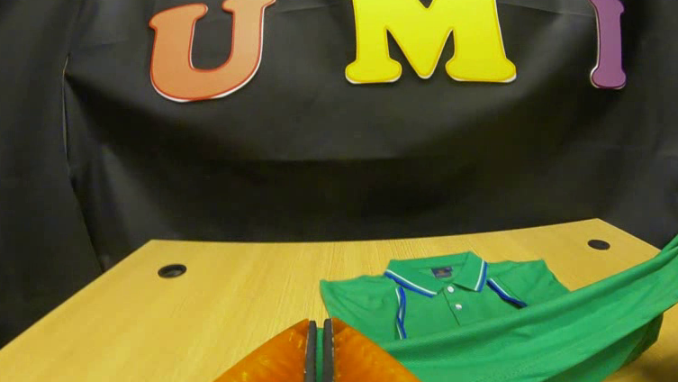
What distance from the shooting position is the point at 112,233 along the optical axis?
0.597m

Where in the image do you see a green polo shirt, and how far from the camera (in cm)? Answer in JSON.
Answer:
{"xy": [449, 299], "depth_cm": 32.4}

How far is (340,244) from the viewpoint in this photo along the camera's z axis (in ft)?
1.785

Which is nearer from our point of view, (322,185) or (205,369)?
(205,369)

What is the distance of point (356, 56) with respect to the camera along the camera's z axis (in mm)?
515

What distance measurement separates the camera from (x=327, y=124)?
1.811 ft

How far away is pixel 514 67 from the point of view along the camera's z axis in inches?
18.36

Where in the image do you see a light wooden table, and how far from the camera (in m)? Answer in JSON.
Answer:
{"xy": [134, 340], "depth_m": 0.254}

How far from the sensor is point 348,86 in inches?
20.96

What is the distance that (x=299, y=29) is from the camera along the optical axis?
1.679 ft

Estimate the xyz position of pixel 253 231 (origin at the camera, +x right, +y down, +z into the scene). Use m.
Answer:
(-0.196, 0.106, 0.635)

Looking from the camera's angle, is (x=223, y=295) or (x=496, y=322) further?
(x=223, y=295)

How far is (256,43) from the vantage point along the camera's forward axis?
52.3 cm

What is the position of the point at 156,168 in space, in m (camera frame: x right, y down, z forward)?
(-0.431, -0.065, 0.584)

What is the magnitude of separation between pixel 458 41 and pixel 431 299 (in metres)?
0.527

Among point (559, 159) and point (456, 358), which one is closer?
point (456, 358)

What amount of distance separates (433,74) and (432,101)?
6.3 centimetres

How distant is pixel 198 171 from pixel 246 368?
0.595 metres

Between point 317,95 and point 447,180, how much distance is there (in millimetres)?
327
